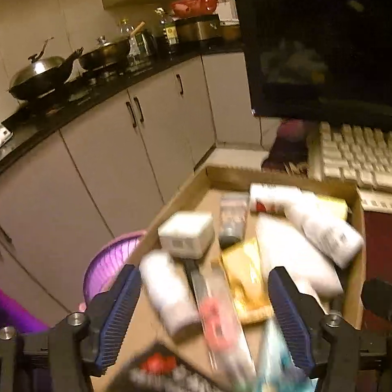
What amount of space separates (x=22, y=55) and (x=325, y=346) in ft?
4.814

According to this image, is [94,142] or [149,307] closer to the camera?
[149,307]

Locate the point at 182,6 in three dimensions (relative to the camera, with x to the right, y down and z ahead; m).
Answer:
(-0.096, -1.238, 1.301)

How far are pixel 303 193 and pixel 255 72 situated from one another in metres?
0.203

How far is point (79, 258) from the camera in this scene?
35.40 inches

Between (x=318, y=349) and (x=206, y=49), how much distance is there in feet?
5.584

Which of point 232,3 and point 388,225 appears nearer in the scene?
point 388,225

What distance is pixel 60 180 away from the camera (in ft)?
2.570

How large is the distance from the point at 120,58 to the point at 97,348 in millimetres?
1382

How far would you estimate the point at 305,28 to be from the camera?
0.268 metres

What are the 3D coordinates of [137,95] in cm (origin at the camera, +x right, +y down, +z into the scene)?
(-26.5, -45.5, 106.0)

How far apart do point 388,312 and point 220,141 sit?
1.852m

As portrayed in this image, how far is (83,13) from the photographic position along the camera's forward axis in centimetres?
112.3

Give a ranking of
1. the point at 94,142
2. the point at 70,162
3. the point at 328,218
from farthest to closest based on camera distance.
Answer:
the point at 94,142 → the point at 70,162 → the point at 328,218

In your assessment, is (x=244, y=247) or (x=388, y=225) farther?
(x=388, y=225)

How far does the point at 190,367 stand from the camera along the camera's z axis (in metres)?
0.143

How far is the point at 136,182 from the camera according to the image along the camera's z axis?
116.2 centimetres

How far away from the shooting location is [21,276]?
2.163 feet

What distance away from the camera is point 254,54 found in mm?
325

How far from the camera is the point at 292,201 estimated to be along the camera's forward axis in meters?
0.269

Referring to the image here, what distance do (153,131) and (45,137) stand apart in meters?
0.590

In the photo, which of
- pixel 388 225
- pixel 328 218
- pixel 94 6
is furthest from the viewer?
pixel 94 6

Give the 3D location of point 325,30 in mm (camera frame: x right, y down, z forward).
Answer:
(174, -232, 260)
